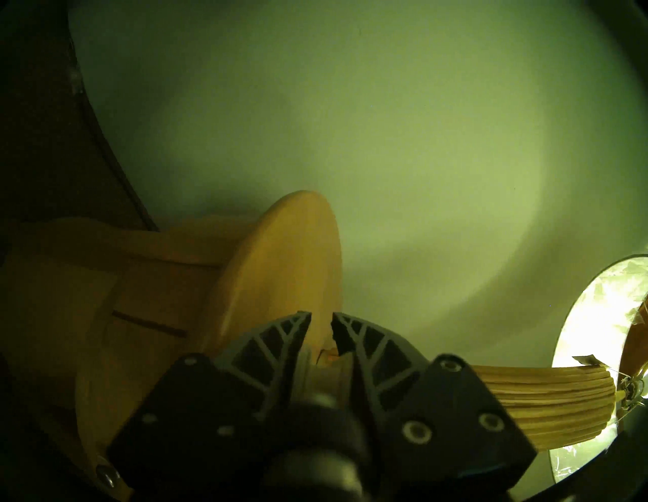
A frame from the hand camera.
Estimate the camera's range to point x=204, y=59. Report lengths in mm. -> 381 millimetres.
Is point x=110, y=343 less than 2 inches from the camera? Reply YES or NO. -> NO.
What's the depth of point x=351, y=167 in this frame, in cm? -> 47.1 centimetres.
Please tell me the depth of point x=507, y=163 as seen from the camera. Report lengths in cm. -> 38.7 centimetres.
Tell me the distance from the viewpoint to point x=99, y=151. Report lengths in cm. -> 54.3 centimetres.
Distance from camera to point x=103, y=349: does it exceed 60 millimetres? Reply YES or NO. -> YES.
